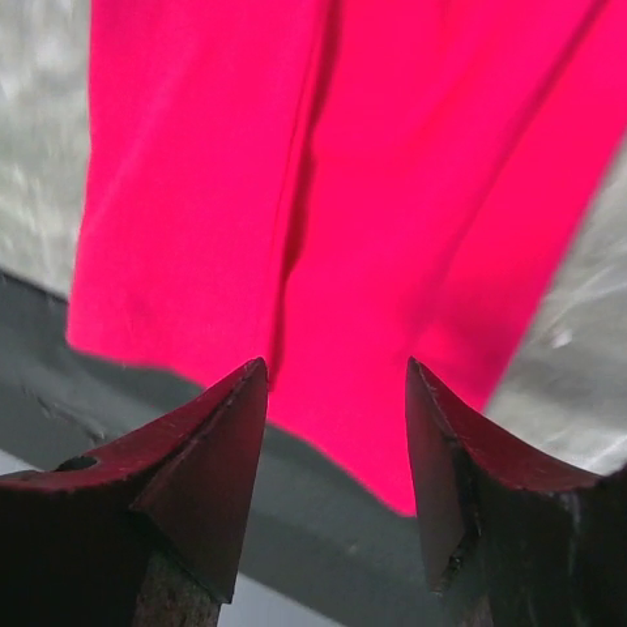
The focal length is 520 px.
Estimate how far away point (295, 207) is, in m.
0.199
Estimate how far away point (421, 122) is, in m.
0.173
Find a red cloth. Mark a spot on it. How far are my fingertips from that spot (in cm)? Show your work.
Where the fingertips would meet: pixel (334, 374), depth ~ 14.9 cm
Red cloth: pixel (344, 188), depth ~ 19.1 cm
Ahead = object depth - fingertip depth = 19.1 - 14.9 = 4.2 cm
Right of the fingertips ~ 0.2 cm
Down from the fingertips ~ -6.4 cm
Distance = sqrt(ahead**2 + right**2 + down**2) = sqrt(4.2**2 + 0.2**2 + (-6.4)**2) = 7.7 cm
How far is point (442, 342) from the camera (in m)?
0.199
